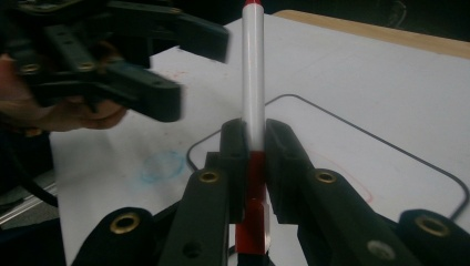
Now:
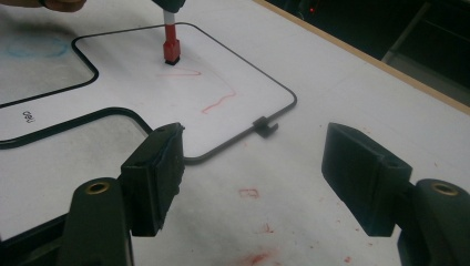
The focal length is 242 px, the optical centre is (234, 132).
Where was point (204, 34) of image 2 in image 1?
[309, 105]
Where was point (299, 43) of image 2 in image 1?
[435, 80]
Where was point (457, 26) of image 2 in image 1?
out of view
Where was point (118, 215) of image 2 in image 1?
on the gripper
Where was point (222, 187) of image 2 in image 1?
out of view
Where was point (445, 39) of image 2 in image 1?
out of view
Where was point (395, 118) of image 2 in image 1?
out of view
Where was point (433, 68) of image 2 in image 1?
out of view
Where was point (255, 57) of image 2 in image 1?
[379, 121]
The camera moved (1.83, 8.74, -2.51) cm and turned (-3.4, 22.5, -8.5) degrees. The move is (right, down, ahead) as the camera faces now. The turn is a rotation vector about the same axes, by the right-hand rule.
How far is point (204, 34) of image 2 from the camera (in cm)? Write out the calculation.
Match in image 1: (309, 105)
Lens distortion: small
Without the rotation = (309, 105) rotated by (3.4, -22.5, 8.5) degrees = (216, 96)
Parallax in y = 96 − 34 = 62 px
Pixels from centre = 96 − 132 = -36 px
Depth = (focal length × move down − pixels from centre × move ahead) ÷ parallax = (242 × 8.74 − (-36) × (-2.51)) ÷ 62 = (2115.08 − 90.36) ÷ 62 = 2024.72 ÷ 62 = 32.7 cm
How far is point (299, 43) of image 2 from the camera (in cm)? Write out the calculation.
Match in image 1: (435, 80)
Lens distortion: small
Without the rotation = (435, 80) rotated by (3.4, -22.5, 8.5) degrees = (315, 95)
Parallax in y = 95 − 43 = 52 px
Pixels from centre = 95 − 132 = -37 px
Depth = (focal length × move down − pixels from centre × move ahead) ÷ parallax = (242 × 8.74 − (-37) × (-2.51)) ÷ 52 = (2115.08 − 92.87) ÷ 52 = 2022.21 ÷ 52 = 38.9 cm
